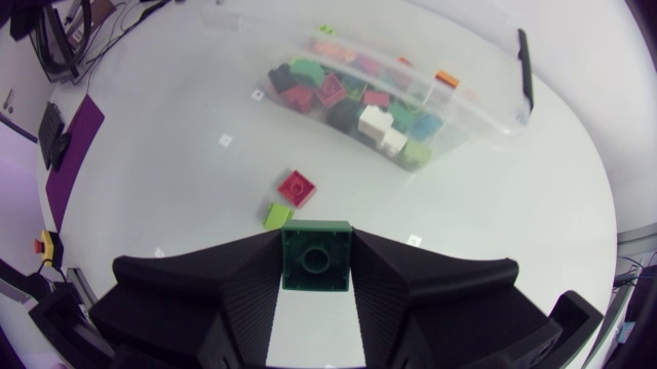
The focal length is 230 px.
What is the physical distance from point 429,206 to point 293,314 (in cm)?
21.1

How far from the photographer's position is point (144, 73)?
0.385 meters

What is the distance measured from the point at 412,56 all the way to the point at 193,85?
0.372 meters

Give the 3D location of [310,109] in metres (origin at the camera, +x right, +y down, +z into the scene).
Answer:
(-0.011, -0.078, 0.278)

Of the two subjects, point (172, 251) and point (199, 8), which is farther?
point (199, 8)

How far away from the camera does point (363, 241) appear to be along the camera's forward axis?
0.254 feet

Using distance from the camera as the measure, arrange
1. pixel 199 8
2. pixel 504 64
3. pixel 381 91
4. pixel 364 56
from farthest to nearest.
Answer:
1. pixel 199 8
2. pixel 504 64
3. pixel 381 91
4. pixel 364 56

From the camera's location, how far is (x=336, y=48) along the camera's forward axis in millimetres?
128

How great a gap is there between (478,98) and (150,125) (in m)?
0.568

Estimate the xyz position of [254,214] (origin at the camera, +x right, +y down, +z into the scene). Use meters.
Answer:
(-0.080, 0.052, 0.277)

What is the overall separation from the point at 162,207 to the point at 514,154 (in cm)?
54.8

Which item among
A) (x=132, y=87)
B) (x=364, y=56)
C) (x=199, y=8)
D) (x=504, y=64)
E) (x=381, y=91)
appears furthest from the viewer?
(x=199, y=8)

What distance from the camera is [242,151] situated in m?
0.303

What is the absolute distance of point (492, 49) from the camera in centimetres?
33.9

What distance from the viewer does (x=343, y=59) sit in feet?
0.432

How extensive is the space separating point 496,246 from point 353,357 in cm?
23.6

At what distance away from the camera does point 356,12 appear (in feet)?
0.916

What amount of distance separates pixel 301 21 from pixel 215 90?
17.7 cm

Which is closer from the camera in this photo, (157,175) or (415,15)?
(157,175)

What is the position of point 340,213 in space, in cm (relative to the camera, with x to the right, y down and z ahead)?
(2.5, 4.8, 27.0)

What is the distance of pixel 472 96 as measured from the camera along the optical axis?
30.6cm

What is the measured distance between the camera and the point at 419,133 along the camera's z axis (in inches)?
7.31
